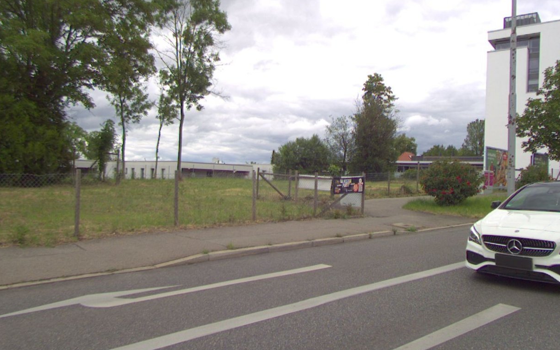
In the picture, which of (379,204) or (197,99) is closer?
(379,204)

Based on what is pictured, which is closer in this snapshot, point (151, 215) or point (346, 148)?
point (151, 215)

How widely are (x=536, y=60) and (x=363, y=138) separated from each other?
114ft

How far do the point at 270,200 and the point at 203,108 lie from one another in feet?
55.1

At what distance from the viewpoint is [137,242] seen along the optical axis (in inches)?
343

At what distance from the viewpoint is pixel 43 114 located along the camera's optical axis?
24186 millimetres

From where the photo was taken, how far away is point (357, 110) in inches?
2415

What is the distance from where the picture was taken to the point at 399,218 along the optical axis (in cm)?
1437

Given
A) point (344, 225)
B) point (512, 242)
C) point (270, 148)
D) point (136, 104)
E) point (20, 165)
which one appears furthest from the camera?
point (270, 148)

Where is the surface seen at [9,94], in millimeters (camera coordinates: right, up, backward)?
(-13176, 3758, -21999)

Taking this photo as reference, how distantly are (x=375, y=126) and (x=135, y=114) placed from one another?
31828 mm

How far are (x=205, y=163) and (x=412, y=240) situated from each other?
5349cm

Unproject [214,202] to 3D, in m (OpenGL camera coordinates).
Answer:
(-2.28, -0.92, -15.90)

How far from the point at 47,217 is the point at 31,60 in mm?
15279

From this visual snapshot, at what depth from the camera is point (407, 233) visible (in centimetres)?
1156

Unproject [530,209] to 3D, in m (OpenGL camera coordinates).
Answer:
(3.72, -0.50, -6.86)

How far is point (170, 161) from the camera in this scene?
60.2 m

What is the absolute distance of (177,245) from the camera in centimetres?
849

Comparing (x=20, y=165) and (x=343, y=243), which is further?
(x=20, y=165)

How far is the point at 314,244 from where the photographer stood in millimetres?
9483

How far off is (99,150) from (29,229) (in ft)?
62.3

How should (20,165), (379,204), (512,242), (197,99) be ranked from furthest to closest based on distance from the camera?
(197,99)
(20,165)
(379,204)
(512,242)

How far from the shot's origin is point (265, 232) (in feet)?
33.8
